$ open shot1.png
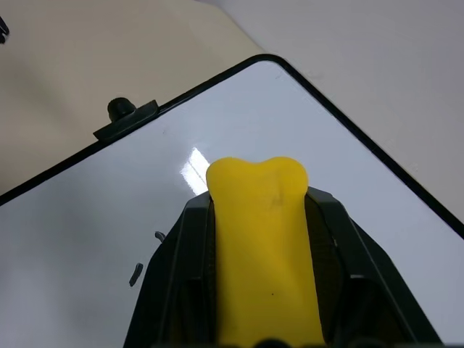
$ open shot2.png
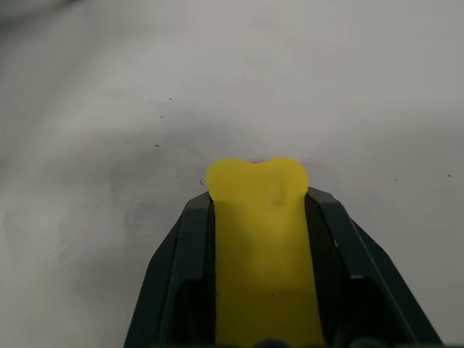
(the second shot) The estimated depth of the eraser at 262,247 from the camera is 3.3 inches.
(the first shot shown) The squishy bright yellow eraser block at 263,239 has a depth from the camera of 3.4 inches.
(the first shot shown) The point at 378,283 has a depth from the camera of 2.4 inches.
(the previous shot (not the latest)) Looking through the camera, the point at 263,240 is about 3.4 inches away.
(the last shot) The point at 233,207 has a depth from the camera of 3.5 inches.
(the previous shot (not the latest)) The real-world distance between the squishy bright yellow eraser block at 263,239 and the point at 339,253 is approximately 1.0 inches.
